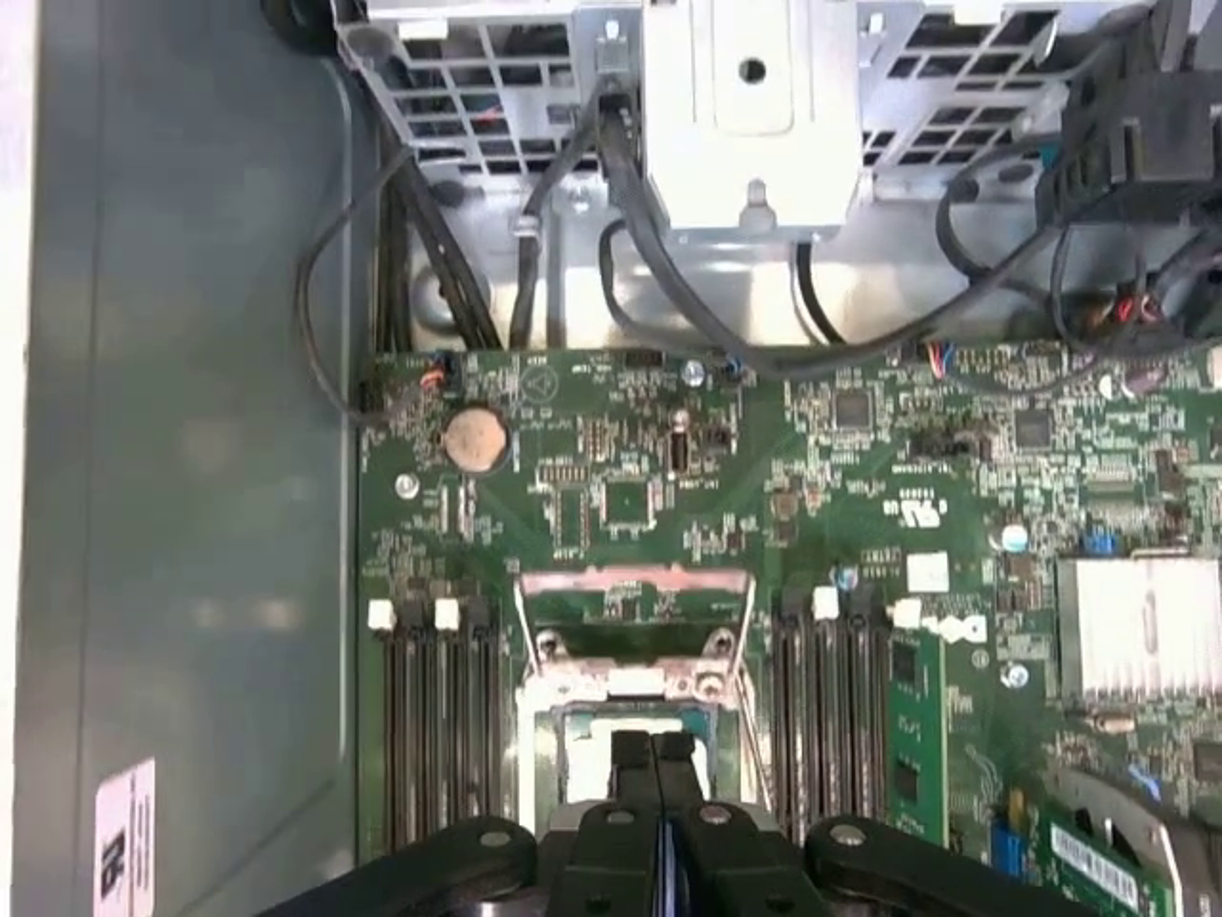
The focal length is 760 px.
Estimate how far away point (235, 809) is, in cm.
17.5
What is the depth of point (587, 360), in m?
0.250
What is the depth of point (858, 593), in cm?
22.6
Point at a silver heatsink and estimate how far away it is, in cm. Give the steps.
Position in the image: (1138, 616)
Edges: (1138, 559), (1143, 698)
Apparent size = sqrt((1143 - 1138)^2 + (698 - 559)^2) = 139 px
Actual size: about 4.2 cm
Depth = focal length * actual size / apparent size = 760 * 4.2 / 139 = 23.0 cm
